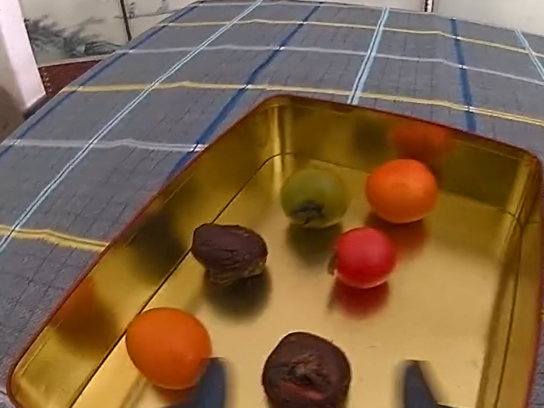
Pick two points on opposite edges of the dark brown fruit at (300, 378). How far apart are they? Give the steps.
Real size ≈ 3.4 cm
Opposite edges: (262, 370), (348, 388)
Size in the image = √((348 - 262)² + (388 - 370)²) = 88 px
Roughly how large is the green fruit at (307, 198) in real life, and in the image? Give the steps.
Real size ≈ 3.7 cm
Opposite edges: (280, 198), (348, 198)
Size in the image = 348 - 280 = 68 px
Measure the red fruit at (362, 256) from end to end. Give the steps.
Real size ≈ 3.0 cm
Opposite edges: (333, 247), (393, 267)
Size in the image = √((393 - 333)² + (267 - 247)²) = 63 px
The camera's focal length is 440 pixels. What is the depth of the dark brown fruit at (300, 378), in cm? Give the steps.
Distance = focal length · real size / size in the image = 440 · 3.4 / 88 = 17.0 cm
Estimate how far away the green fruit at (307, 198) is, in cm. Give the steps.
Distance = focal length · real size / size in the image = 440 · 3.7 / 68 = 23.9 cm
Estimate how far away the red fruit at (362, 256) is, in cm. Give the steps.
Distance = focal length · real size / size in the image = 440 · 3.0 / 63 = 21.0 cm
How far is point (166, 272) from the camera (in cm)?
22.1
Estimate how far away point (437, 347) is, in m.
0.20
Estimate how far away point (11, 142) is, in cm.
34.8
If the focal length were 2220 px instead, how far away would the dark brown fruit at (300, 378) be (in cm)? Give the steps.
Distance = focal length · real size / size in the image = 2220 · 3.4 / 88 = 85.8 cm
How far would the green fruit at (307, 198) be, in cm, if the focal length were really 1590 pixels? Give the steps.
Distance = focal length · real size / size in the image = 1590 · 3.7 / 68 = 86.5 cm
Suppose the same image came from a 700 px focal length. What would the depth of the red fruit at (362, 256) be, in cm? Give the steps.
Distance = focal length · real size / size in the image = 700 · 3.0 / 63 = 33.3 cm
